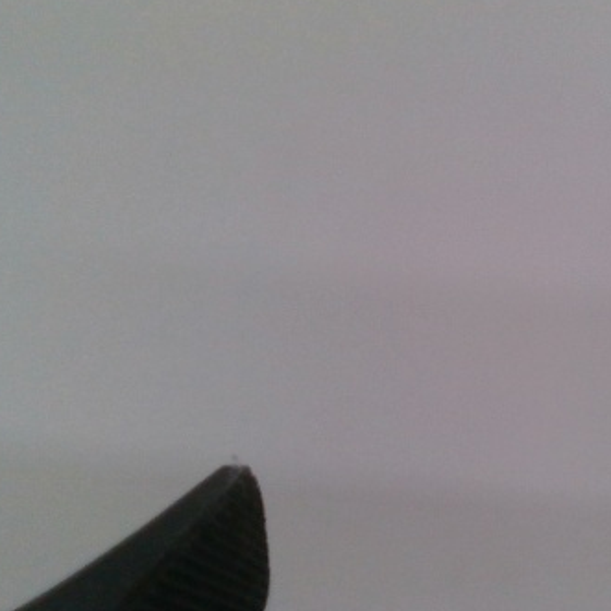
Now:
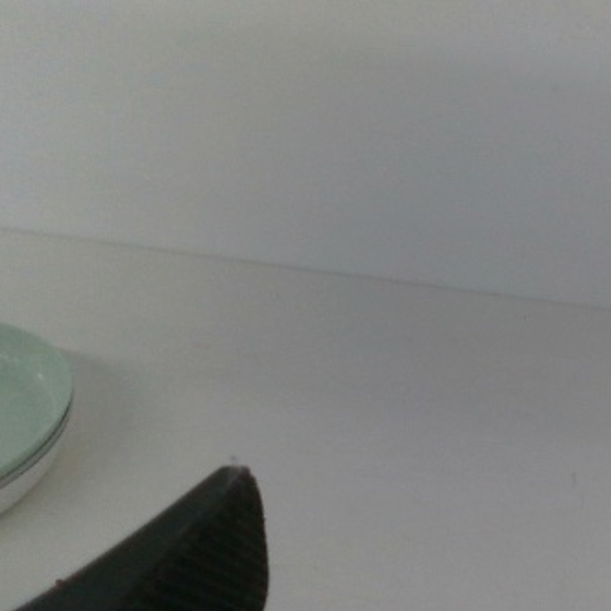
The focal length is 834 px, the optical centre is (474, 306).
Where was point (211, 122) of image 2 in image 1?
[252, 380]
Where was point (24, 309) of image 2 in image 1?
hidden
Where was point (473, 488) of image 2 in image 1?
out of view
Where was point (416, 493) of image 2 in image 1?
out of view
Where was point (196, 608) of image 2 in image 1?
on the gripper
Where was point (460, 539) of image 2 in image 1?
out of view
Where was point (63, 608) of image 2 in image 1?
on the gripper
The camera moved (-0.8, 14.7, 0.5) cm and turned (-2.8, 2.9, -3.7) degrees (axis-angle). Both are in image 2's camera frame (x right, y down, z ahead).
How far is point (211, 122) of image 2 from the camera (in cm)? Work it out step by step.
Same point in image 1: (252, 380)
Lens distortion: small
Without the rotation = (252, 380) rotated by (2.8, -2.9, 3.7) degrees = (204, 324)
Disparity in y = 324 - 122 = 202 px
Pixels from centre = 324 - 306 = 18 px
Depth = (focal length * move down - pixels from centre * move ahead) / disparity = (834 * 14.7 - 18 * 0.5) / 202 = (12259.8 - 9) / 202 = 12250.8 / 202 = 60.6 cm
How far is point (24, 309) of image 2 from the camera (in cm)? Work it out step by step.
Same point in image 1: hidden, so can't triangulate
Depth by eye ≈ 52.4 cm
